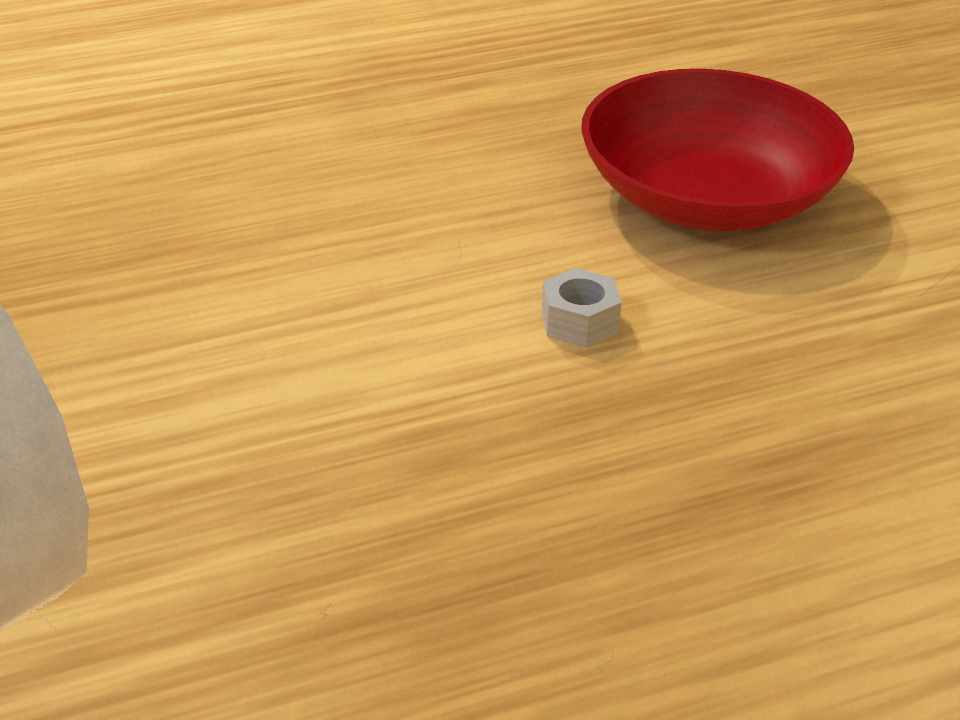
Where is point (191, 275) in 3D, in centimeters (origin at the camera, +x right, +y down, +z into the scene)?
(-10.6, -3.1, 63.1)

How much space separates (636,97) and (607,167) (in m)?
0.068

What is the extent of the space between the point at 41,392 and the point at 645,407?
309 millimetres

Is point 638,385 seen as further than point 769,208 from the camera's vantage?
No

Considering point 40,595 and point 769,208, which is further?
point 769,208

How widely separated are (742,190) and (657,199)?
0.060 meters

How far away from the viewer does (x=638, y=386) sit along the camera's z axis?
0.587m

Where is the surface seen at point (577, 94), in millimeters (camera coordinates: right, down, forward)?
(42, -115, 747)

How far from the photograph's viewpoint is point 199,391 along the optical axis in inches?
22.74

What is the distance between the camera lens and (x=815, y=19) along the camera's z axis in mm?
812

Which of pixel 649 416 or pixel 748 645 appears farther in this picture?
pixel 649 416

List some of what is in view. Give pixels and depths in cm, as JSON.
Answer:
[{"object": "bowl", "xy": [716, 147], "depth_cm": 70.6}]

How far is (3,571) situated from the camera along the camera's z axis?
0.301 m

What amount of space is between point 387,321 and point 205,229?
9.1cm

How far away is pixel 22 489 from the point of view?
0.977ft

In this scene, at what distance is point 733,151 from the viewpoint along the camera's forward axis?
27.71 inches

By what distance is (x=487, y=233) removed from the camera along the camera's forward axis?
0.659 m

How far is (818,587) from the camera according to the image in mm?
513
